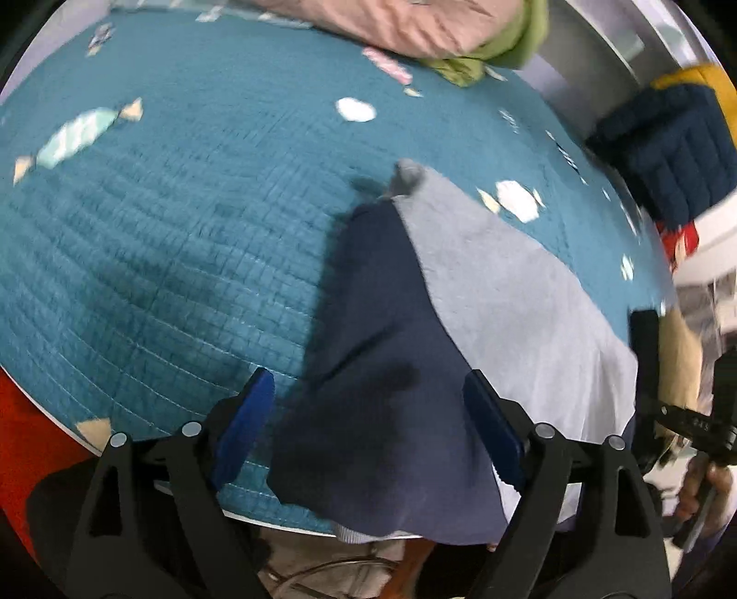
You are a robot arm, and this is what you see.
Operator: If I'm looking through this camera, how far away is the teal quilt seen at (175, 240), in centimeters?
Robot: Roughly 13.9 cm.
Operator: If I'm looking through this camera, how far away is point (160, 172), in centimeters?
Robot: Roughly 14.5 cm.
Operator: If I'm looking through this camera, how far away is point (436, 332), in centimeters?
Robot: Roughly 15.3 cm.
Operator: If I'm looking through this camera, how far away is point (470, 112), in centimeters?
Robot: Roughly 34.3 cm.
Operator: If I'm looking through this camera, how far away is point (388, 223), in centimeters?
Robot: Roughly 16.0 cm.
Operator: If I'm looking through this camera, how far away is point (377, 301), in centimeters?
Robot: Roughly 15.1 cm.
